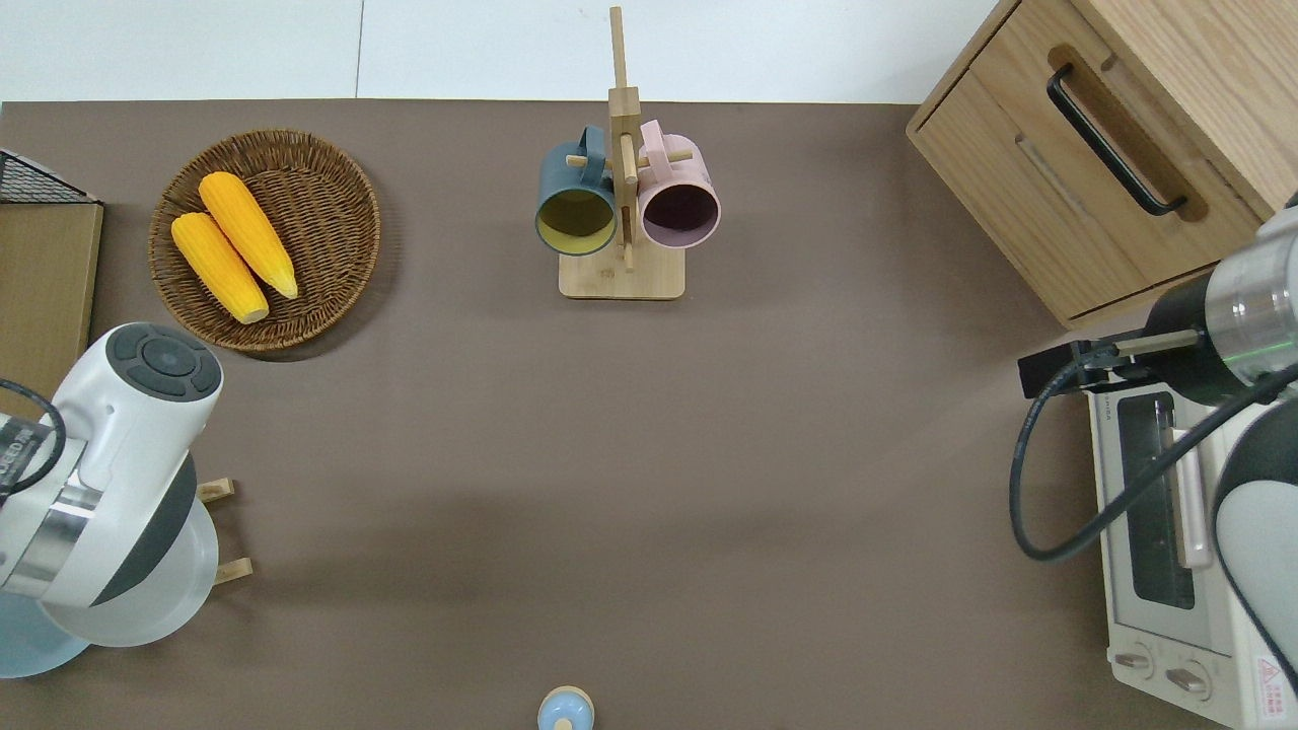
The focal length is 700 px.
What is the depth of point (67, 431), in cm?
45.9
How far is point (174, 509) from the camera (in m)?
0.46
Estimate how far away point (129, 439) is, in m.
0.43
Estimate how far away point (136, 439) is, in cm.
43.6
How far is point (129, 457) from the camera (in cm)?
43.2
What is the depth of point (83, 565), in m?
0.41
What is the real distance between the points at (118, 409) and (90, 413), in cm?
2.7
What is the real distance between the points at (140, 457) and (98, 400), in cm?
4.4
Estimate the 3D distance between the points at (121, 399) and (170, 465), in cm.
5.2
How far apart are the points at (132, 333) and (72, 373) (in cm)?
4.6
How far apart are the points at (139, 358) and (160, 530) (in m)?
0.11
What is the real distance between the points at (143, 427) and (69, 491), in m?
0.05
